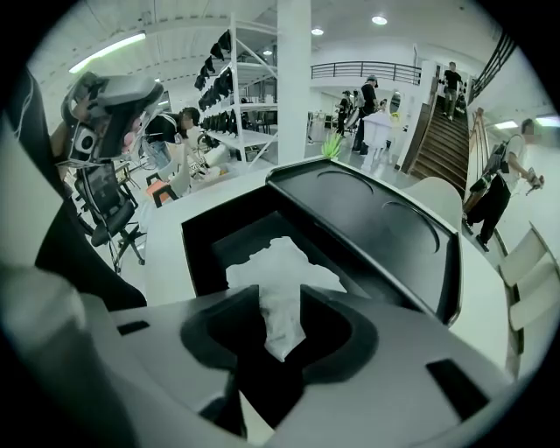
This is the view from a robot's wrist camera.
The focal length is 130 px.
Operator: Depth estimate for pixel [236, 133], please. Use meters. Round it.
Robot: 1.19 m
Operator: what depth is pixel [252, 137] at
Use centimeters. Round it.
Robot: 152 cm
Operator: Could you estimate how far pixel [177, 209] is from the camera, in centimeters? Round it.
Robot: 24 cm
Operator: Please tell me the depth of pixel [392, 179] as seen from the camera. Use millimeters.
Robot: 1633 mm
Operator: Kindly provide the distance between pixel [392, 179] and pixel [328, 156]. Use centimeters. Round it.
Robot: 207 cm
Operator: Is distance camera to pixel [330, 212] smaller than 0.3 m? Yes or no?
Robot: yes
